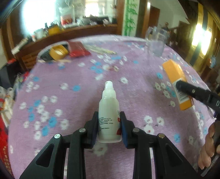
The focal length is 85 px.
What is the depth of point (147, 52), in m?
0.363
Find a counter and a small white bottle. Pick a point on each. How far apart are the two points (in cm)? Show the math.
Counter: pixel (77, 77), depth ≈ 22.1 cm
Small white bottle: pixel (109, 112), depth ≈ 10.2 cm
Offset in the image plane ≈ 11.2 cm
Depth offset = 22.1 - 10.2 = 11.9 cm
Straight-line distance = √(offset in the image plane² + depth offset²) = √(11.2² + 11.9²) = 16.3 cm
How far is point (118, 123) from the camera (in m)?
0.096
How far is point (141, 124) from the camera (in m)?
0.144
